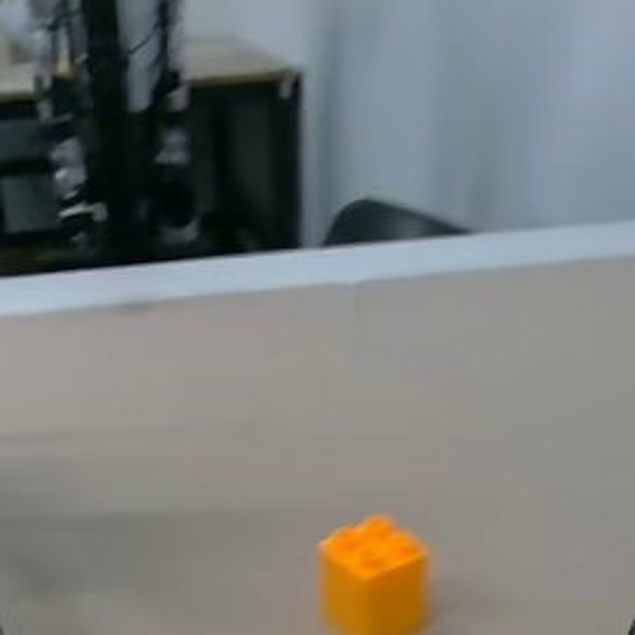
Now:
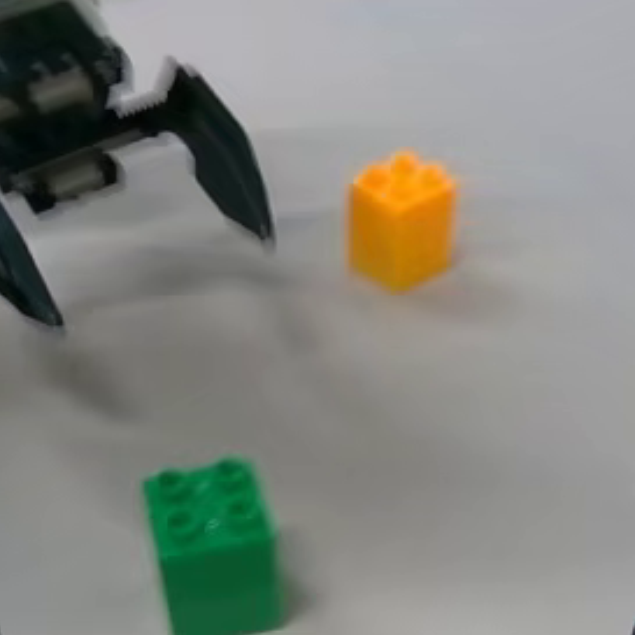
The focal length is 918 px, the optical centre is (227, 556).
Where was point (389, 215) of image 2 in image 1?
[360, 576]
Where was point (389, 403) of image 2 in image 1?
out of view
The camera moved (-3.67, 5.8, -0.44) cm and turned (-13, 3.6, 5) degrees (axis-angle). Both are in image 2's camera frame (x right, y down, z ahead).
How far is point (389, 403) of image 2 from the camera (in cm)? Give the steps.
Match in image 1: out of view, so can't triangulate
Depth ≈ 32.9 cm
